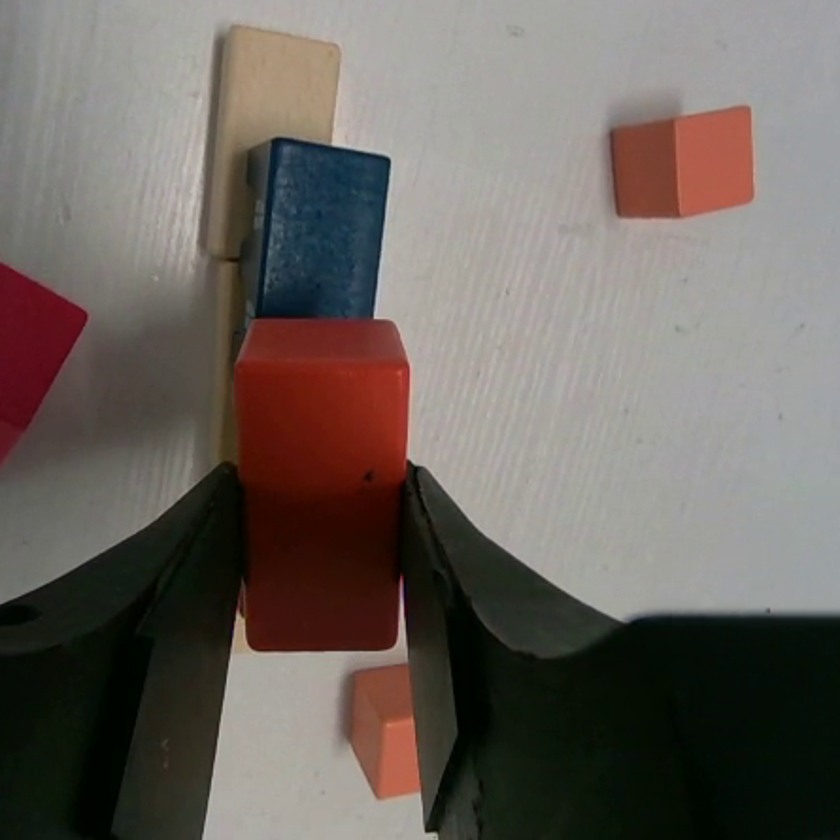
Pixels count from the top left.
[request] Is the orange block at (684, 165) thinner than 0.06 m across? Answer in JSON.
[reply] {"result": true}
[request] left or right: which way does the orange block at (684, 165) go to reach the red-orange block at (319, 386)? Answer in JSON.
[reply] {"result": "left"}
[request] If the robot picked up the orange block at (684, 165), which horizontal direction would it need to carry it to reach the blue block at (310, 253)? Answer in JSON.
[reply] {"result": "left"}
[request] When the orange block at (684, 165) is moved to the red-orange block at (319, 386), is the motion up or down in the image? Answer in JSON.
[reply] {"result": "down"}
[request] Which way, up or down in the image, would the blue block at (310, 253) have to slide to end up at the red-orange block at (319, 386)? Answer in JSON.
[reply] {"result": "down"}
[request] Judging by depth from the camera, is the red-orange block at (319, 386) farther or closer than the orange block at (684, 165)? Answer in JSON.
[reply] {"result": "closer"}
